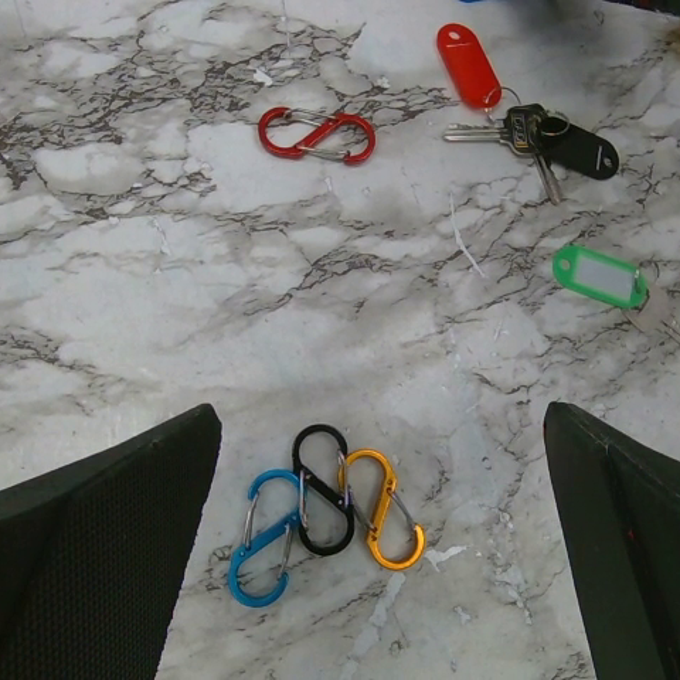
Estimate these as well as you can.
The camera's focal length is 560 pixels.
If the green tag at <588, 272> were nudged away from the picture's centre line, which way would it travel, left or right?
Right
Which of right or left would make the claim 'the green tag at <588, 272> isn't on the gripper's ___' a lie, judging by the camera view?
Right
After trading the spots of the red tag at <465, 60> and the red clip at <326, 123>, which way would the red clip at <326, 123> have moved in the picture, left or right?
Right
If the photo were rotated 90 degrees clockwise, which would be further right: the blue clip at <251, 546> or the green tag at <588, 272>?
The green tag
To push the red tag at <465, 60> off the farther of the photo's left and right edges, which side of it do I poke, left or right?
Right
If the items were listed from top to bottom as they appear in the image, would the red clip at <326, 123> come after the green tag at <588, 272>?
No
